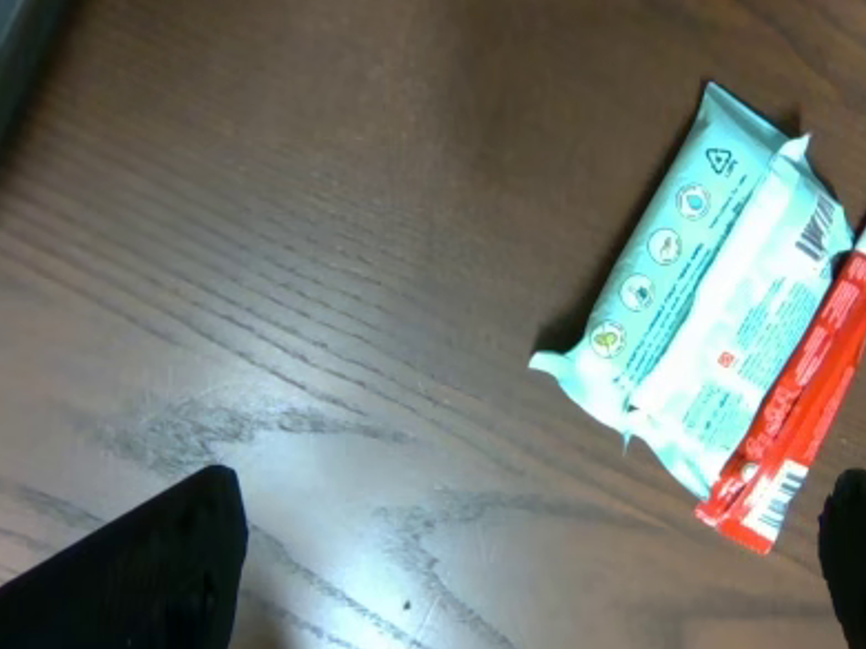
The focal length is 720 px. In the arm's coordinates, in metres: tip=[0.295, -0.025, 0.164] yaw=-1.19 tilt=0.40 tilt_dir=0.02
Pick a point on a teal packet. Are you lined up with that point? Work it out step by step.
Teal packet: pixel (723, 273)
Spot straight below the gripper: (456, 305)
Gap right in the picture ≈ 0.092 m
Gap up in the picture ≈ 0.015 m
Picture right, in the arm's axes = (cos(yaw), sin(yaw)) = (cos(-1.19), sin(-1.19)) = (0.372, -0.928)
Picture up, in the arm's axes = (-sin(yaw), cos(yaw)) = (0.928, 0.372)
Move = gap right × picture right + gap up × picture up = 0.092 × (0.372, -0.928) + 0.015 × (0.928, 0.372) = (0.048, -0.080) m
New position = tip + move = (0.295, -0.025) + (0.048, -0.080) = (0.343, -0.105) m
Distance to move = √(0.048² + (-0.080)²) = 0.093 m
Lined up (within 0.02 m)? 0.093 ≥ 0.02, so no
